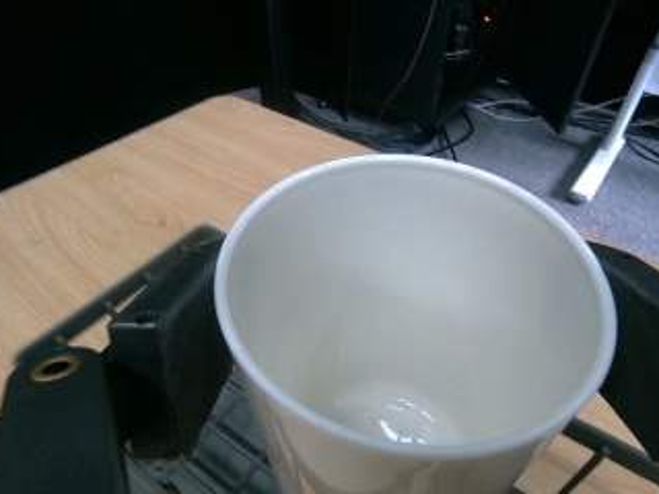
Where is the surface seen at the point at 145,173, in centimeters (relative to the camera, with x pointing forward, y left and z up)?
(42.8, 17.1, 6.8)

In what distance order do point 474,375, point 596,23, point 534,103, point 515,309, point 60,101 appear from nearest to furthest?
point 515,309 → point 474,375 → point 60,101 → point 596,23 → point 534,103

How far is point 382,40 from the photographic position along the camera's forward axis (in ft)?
4.44

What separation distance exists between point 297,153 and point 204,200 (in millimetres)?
110

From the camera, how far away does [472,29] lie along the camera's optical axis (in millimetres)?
1711

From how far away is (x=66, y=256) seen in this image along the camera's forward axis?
0.35 m

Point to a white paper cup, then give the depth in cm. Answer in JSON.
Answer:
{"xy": [414, 330], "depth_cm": 12.6}

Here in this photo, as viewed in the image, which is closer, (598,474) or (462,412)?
(462,412)

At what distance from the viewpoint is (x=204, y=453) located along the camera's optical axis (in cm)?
21.9

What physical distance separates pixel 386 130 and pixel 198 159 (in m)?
1.30

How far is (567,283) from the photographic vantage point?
8.2 cm

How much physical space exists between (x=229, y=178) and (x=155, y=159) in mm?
82

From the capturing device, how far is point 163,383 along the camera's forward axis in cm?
6.9

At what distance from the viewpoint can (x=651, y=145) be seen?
5.458 feet

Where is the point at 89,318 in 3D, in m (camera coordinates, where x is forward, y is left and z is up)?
(0.179, 0.093, -0.028)

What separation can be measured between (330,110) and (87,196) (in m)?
1.32

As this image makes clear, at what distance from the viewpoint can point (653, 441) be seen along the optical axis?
0.07m
